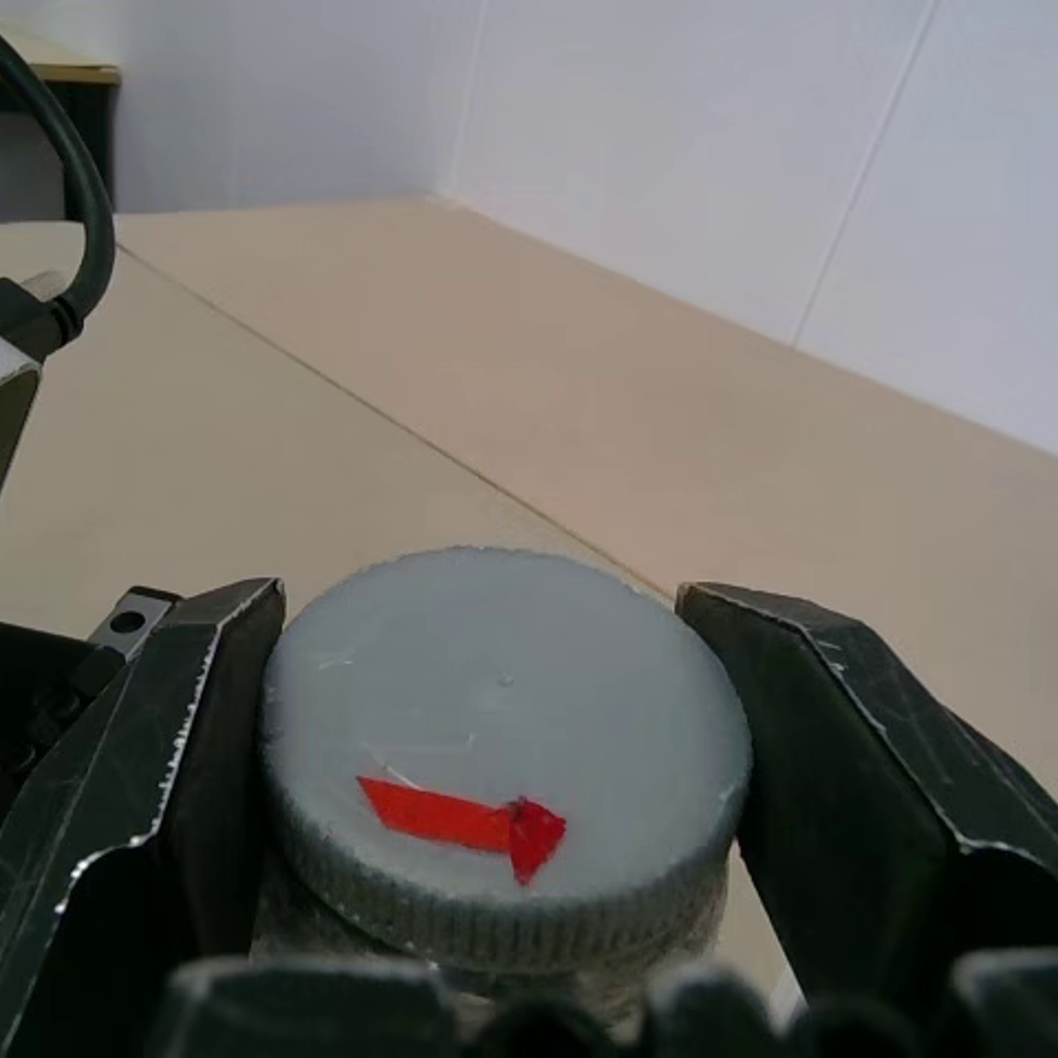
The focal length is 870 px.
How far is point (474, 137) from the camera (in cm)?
83.7
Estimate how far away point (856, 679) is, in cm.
6.9
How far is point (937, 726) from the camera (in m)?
0.065
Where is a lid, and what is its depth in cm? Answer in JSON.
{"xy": [501, 739], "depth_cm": 7.6}
